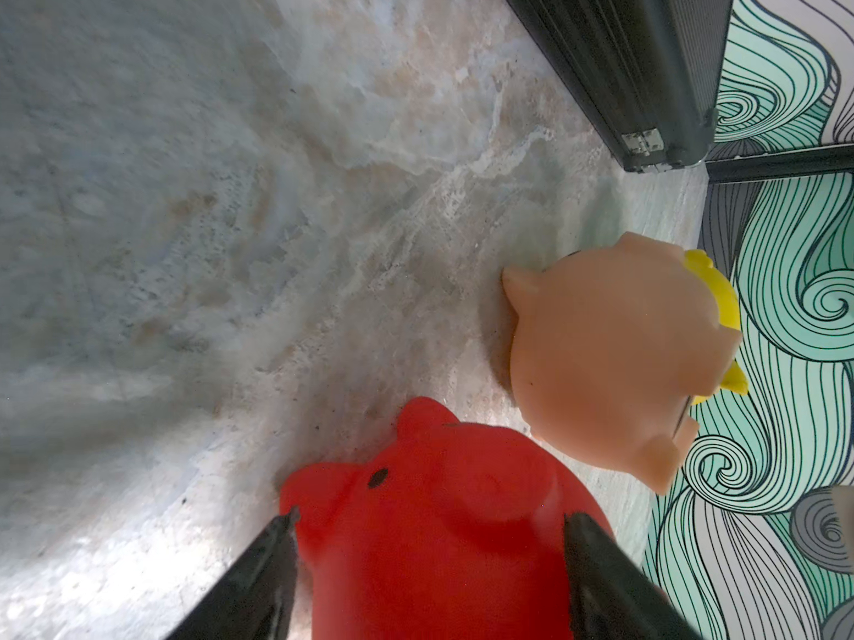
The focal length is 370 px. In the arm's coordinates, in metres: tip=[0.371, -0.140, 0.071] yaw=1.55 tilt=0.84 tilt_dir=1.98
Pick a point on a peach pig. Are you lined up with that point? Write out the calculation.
Peach pig: pixel (612, 358)
Going straight down, the gripper lands at: (424, 526)
Offset right in the picture ≈ 0.118 m
Offset up in the picture ≈ 0.021 m
Picture right, in the arm's axes = (cos(yaw), sin(yaw)) = (cos(1.55), sin(1.55)) = (0.021, 1.000)
Picture up, in the arm's axes = (-sin(yaw), cos(yaw)) = (-1.000, 0.021)
Move = offset right × picture right + offset up × picture up = 0.118 × (0.021, 1.000) + 0.021 × (-1.000, 0.021) = (-0.019, 0.118) m
Target = tip + move = (0.371, -0.140) + (-0.019, 0.118) = (0.352, -0.022) m
Distance to move = √((-0.019)² + 0.118²) = 0.120 m
Lined up (within 0.02 m)? 0.120 ≥ 0.02, so no
